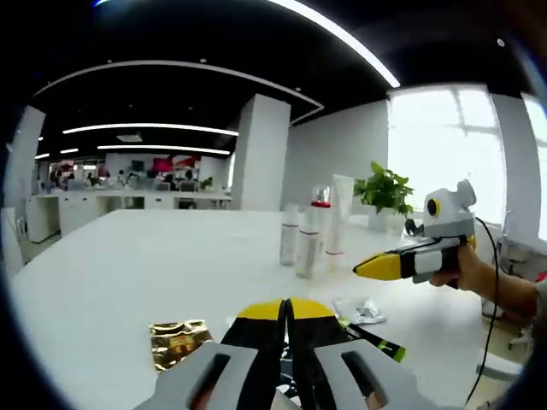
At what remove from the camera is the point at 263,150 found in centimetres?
271.3

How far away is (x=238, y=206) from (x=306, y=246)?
8.467 feet

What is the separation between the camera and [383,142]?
2081mm

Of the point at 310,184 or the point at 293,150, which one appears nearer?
the point at 310,184

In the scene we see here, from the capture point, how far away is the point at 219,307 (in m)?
0.194

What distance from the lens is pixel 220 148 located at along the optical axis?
4721 millimetres

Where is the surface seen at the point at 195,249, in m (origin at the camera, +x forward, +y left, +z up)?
(0.371, 0.196, -0.077)

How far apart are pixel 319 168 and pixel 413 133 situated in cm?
175.0

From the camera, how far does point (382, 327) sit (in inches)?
6.50

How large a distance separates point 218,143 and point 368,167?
13.498ft

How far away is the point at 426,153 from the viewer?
160.3 cm

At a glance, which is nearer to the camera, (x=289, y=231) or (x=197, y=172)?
(x=289, y=231)

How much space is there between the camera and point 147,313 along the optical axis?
14.3cm

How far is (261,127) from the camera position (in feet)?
8.622

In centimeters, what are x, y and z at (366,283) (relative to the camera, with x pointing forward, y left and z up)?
(29.1, -15.4, -12.3)

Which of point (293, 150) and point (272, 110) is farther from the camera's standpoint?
point (293, 150)

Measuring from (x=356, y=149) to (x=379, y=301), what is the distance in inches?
105.70

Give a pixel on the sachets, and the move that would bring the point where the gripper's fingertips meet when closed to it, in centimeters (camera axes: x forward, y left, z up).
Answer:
[178, 342], offset (-0.5, 9.6, -6.9)
